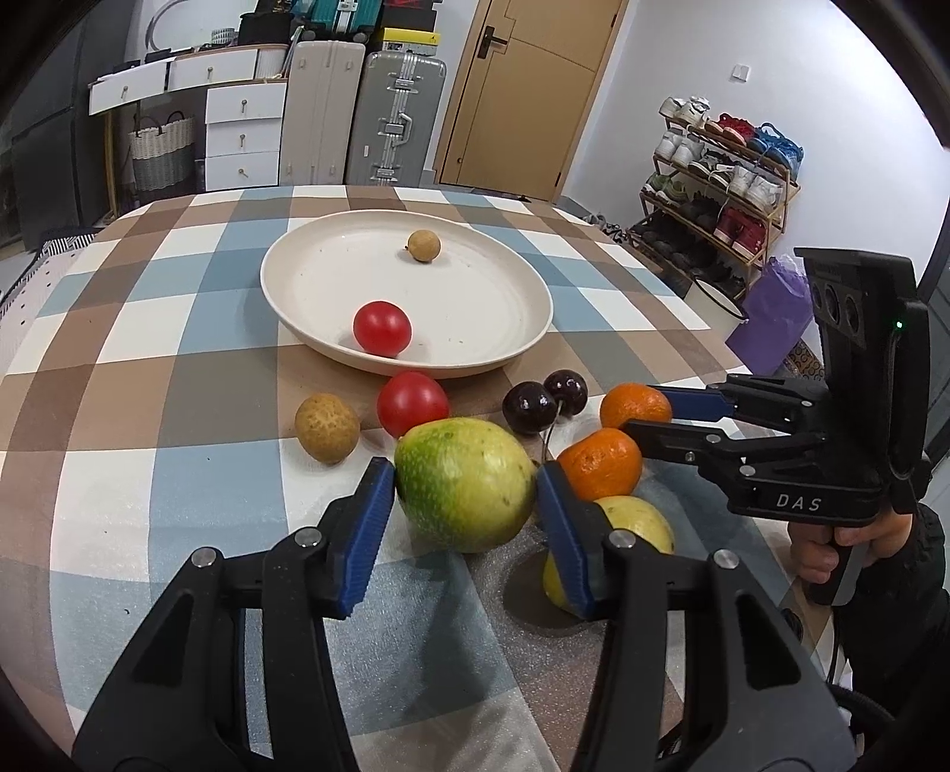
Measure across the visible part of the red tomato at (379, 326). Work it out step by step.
True span ~ 3.9 cm
Edge pixels: (361, 308), (403, 350)
Apparent span = sqrt((403 - 361)**2 + (350 - 308)**2) = 59 px
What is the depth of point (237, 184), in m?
1.542
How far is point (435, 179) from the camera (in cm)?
246.2
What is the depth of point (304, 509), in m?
0.156
